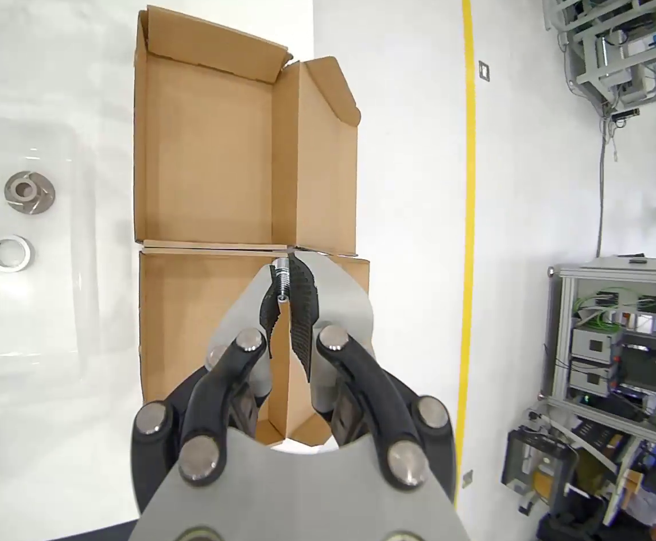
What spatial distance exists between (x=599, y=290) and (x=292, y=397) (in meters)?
2.931

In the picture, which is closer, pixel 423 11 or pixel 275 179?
pixel 275 179

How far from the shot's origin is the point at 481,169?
6.380 ft

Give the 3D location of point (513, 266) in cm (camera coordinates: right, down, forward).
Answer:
(143.0, -3.1, 220.4)

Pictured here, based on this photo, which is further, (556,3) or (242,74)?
(556,3)

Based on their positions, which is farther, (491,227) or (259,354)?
(491,227)

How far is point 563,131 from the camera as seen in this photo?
2.571m

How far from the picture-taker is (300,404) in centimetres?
48.0

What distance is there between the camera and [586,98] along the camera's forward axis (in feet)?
9.323

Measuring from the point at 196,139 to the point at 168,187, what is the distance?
90mm

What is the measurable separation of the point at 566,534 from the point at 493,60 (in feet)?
13.287

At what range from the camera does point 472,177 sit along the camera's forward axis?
6.234 feet

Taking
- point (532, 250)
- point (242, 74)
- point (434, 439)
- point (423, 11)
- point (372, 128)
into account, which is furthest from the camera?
point (532, 250)

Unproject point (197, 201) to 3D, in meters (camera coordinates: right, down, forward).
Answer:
(-0.213, -0.111, 0.428)

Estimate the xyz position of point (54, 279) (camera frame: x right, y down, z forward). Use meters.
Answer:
(-0.374, 0.013, 0.341)

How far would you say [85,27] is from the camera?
0.337 meters

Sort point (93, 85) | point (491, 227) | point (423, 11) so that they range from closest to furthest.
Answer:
point (93, 85) < point (423, 11) < point (491, 227)

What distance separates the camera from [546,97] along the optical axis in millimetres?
2411

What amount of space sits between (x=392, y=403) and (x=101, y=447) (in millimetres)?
523

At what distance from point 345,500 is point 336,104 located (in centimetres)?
65.8

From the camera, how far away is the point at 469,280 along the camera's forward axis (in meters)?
1.927

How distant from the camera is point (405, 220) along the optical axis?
160.7cm

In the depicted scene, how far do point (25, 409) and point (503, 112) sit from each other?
2.788 metres
